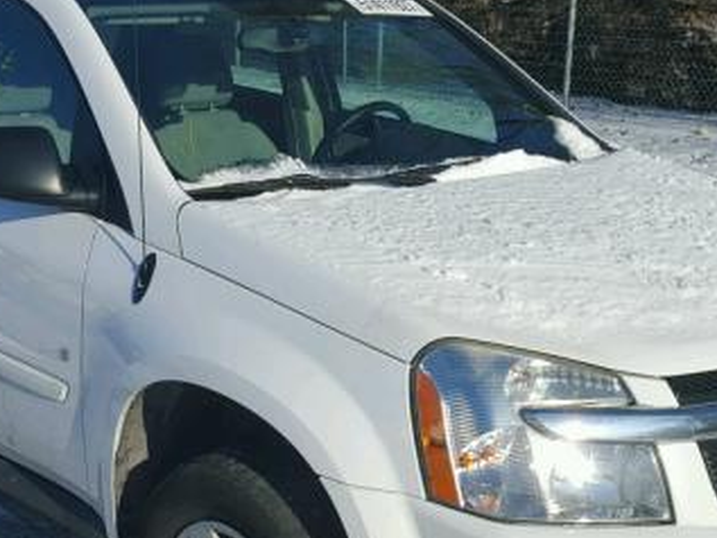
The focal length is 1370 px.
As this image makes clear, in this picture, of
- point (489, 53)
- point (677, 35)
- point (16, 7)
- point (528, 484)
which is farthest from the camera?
point (677, 35)

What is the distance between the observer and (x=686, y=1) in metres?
15.6

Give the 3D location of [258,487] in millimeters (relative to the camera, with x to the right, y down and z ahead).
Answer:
(-205, 449, 2820)

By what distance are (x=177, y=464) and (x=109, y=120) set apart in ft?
2.83

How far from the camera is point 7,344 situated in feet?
11.6

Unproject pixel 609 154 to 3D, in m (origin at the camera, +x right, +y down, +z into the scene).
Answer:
(0.75, -0.34, 4.09)

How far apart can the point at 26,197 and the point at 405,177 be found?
98cm

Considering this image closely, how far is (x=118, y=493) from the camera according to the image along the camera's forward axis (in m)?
3.26

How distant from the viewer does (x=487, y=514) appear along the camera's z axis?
254cm

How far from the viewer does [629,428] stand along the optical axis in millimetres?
2568

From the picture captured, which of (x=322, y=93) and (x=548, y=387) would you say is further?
(x=322, y=93)

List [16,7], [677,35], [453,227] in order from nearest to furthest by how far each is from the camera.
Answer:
1. [453,227]
2. [16,7]
3. [677,35]

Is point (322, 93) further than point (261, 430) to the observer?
Yes

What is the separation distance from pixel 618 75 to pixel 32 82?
12974mm

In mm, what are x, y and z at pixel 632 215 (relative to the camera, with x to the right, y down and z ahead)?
(674, -131, 3396)

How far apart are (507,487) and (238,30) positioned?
183 cm

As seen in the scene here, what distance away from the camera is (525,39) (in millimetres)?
16274

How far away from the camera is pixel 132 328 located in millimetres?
3111

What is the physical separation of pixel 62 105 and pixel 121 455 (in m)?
0.95

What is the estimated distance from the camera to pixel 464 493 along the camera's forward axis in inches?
100

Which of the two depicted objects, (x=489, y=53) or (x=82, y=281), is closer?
(x=82, y=281)

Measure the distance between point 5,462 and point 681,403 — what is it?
193cm

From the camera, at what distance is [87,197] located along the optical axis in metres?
3.31
